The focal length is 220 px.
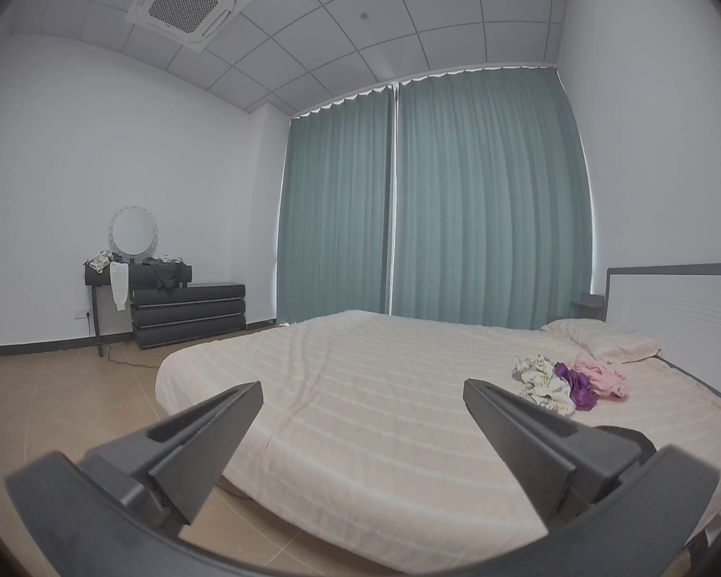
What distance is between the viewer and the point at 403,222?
1998 mm

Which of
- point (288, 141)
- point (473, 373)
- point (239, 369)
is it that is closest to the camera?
point (239, 369)

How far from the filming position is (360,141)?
2.15 m

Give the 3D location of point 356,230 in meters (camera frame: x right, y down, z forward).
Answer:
(-0.040, -0.589, 2.217)

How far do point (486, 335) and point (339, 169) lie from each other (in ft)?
7.12

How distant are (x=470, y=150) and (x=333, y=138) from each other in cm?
155.0

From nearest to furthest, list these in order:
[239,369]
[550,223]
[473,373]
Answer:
1. [239,369]
2. [473,373]
3. [550,223]

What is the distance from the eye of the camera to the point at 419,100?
181.3cm

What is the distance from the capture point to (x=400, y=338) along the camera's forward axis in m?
1.17

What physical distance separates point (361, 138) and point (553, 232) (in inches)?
82.59

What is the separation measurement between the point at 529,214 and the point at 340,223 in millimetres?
1806

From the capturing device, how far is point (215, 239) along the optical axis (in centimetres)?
229.4

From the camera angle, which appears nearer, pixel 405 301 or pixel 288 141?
pixel 405 301

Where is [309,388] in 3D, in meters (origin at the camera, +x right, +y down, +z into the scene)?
(-0.154, 0.301, 0.630)

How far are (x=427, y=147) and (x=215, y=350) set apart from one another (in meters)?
2.28

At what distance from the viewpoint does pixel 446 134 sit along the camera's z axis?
174.6 centimetres

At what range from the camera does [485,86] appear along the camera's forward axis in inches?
59.08

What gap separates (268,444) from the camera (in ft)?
1.29

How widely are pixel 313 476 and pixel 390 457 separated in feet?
0.50

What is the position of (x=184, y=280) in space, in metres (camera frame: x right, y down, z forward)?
(-1.658, -0.057, 1.757)

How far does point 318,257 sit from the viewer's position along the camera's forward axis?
96.21 inches

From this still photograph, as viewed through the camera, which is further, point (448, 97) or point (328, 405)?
point (448, 97)

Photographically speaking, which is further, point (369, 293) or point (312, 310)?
point (312, 310)
